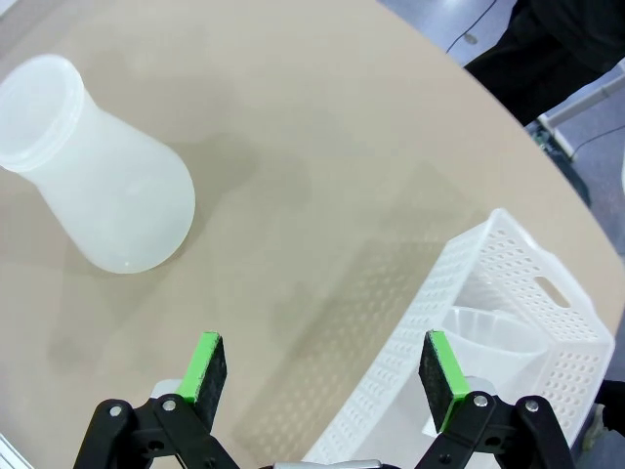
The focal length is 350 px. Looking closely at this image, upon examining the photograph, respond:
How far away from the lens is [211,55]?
0.930 ft

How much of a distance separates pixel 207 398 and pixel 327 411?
18.3 cm

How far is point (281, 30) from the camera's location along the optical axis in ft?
0.98

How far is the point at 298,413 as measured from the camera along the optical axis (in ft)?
0.84

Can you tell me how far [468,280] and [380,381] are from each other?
0.13 m

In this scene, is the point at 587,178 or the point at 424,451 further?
the point at 587,178

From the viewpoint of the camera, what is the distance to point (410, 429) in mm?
271

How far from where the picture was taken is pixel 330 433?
0.795ft

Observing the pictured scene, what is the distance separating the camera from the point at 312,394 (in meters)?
0.26

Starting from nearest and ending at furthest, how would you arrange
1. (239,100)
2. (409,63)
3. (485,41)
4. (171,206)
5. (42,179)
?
(42,179)
(171,206)
(239,100)
(409,63)
(485,41)

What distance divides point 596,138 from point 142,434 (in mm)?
2495

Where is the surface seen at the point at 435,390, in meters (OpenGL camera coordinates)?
(0.042, -0.053, -0.112)

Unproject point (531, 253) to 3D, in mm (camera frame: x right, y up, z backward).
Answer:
(169, -10, -239)

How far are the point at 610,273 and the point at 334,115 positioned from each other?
41.3cm

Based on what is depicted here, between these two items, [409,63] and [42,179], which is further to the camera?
[409,63]

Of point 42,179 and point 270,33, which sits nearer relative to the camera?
point 42,179

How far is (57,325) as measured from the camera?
0.749 ft

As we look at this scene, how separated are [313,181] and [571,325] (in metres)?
0.29

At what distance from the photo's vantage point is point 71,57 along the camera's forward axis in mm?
257

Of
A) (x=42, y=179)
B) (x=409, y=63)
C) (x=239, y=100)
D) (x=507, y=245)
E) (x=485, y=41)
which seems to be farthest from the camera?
(x=485, y=41)

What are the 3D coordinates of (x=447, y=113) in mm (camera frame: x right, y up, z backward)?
(134, 128, -323)

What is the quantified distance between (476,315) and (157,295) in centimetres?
27.0

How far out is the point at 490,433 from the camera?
8.3 cm
